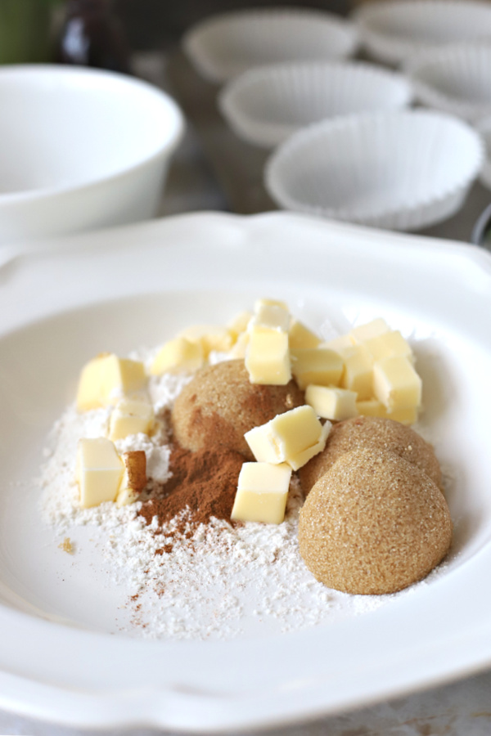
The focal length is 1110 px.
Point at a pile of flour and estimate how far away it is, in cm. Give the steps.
Position in the image: (195, 564)
Opposite edges: (47, 456), (322, 623)
Size in the image = √((322 − 47)² + (623 − 456)²) = 322 px
Real size ≈ 7.8 cm
Depth = focal length × real size / size in the image = 1110 × 7.8 / 322 = 26.9 cm
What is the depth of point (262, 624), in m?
0.255
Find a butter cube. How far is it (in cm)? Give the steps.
Position in the image: (289, 437)
Opposite edges: (250, 447), (330, 427)
Size in the image = √((330 − 250)² + (447 − 427)²) = 82 px
Real size ≈ 2.1 cm
Depth = focal length × real size / size in the image = 1110 × 2.1 / 82 = 28.4 cm
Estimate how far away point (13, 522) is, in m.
0.286
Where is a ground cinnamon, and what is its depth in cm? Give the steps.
Position in the image: (196, 486)
Opposite edges: (142, 516), (243, 460)
Size in the image = √((243 − 142)² + (516 − 460)²) = 115 px
Real size ≈ 3.0 cm
Depth = focal length × real size / size in the image = 1110 × 3.0 / 115 = 29.0 cm
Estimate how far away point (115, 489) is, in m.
0.287
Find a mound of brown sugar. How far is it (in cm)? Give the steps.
Position in the image: (374, 524)
Opposite edges: (300, 545), (446, 503)
Size in the image = √((446 − 300)² + (545 − 503)²) = 152 px
Real size ≈ 3.5 cm
Depth = focal length × real size / size in the image = 1110 × 3.5 / 152 = 25.6 cm
